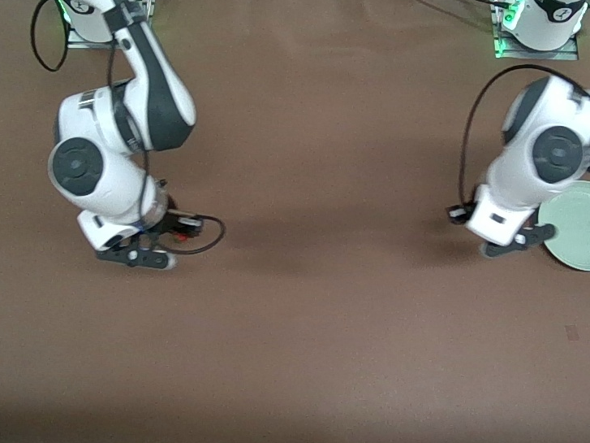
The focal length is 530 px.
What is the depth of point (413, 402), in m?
1.00
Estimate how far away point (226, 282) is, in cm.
107.3
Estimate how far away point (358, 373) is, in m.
1.02
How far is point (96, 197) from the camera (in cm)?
65.4
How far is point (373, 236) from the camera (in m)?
1.10
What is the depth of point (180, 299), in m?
1.06
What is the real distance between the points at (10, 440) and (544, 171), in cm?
101.5
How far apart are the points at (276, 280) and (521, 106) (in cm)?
57.8
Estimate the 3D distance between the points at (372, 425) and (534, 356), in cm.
34.2
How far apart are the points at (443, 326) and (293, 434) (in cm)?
35.5
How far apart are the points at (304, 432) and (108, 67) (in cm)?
92.1
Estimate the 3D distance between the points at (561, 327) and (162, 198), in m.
0.79
